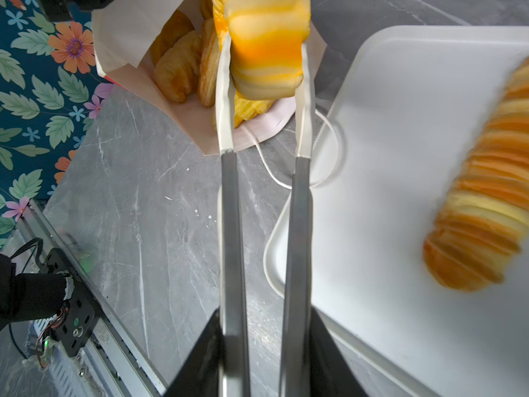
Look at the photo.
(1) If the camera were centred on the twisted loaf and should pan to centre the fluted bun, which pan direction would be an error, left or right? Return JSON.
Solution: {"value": "right"}
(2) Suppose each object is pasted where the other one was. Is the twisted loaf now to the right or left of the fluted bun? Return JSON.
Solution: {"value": "left"}
